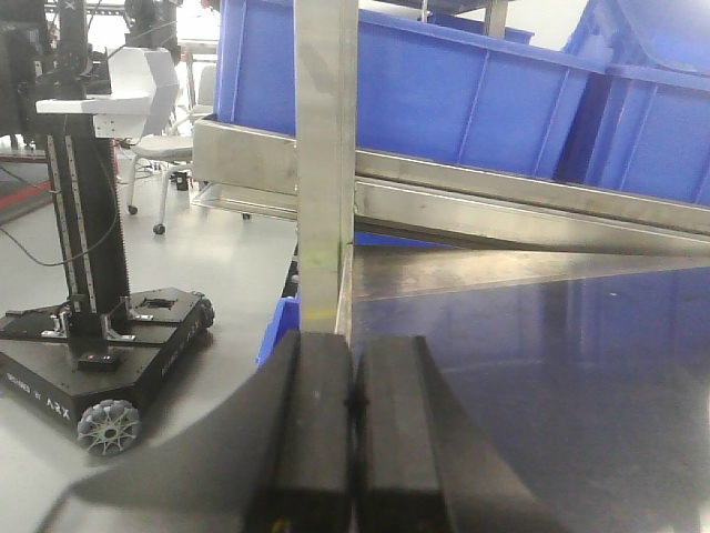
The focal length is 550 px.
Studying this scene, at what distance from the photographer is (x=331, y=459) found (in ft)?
0.259

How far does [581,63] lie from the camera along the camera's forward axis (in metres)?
0.646

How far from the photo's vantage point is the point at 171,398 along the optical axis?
1578mm

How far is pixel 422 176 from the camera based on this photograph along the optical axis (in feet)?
2.097

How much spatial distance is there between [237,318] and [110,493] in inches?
78.24

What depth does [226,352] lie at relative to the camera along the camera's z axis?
1.787 metres

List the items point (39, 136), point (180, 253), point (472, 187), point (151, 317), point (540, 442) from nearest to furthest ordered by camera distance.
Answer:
point (540, 442)
point (472, 187)
point (39, 136)
point (151, 317)
point (180, 253)

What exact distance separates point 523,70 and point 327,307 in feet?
1.192

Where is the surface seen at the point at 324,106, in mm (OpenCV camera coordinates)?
(-17, -140, 567)

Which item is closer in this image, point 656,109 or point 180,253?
point 656,109

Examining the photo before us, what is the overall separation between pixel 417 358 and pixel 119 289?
1747mm

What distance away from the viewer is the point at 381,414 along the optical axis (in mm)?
85

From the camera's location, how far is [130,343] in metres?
1.672

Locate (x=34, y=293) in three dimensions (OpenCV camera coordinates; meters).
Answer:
(-1.182, 0.203, 2.138)

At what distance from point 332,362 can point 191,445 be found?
0.116 feet

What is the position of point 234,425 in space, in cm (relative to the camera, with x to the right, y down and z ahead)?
(-1.5, 2.7, 8.0)

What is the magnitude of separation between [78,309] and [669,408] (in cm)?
163.6

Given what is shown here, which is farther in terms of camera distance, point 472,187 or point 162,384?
point 162,384

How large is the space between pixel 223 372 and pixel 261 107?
3.927 feet

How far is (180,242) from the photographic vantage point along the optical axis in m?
2.686

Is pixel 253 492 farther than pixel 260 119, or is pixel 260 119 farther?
pixel 260 119

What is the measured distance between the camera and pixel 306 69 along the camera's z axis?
55.4cm

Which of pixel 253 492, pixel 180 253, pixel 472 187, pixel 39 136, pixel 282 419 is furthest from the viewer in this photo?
pixel 180 253
